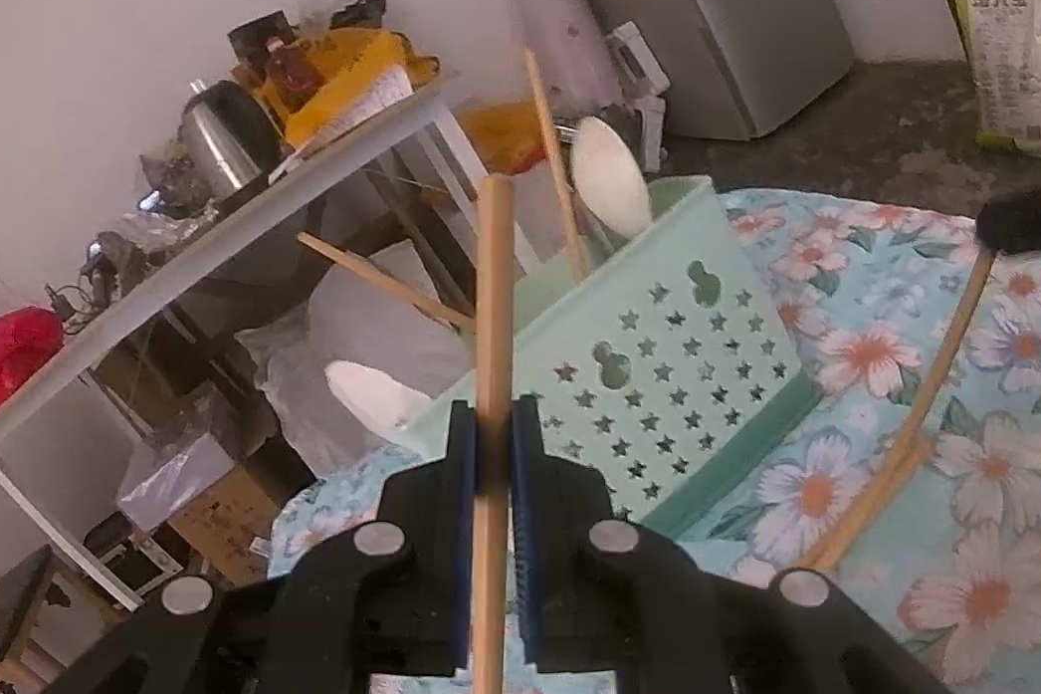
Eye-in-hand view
The longest visible dimension of the white spoon at 612,186 is 5.7 centimetres.
The camera is separated from the chopstick at 493,360 by 11.3 centimetres.
The white spoon at 612,186 measures 3.1 centimetres across.
The mint green basket at 662,360 lies at a distance from the chopstick at 493,360 of about 17.7 centimetres.
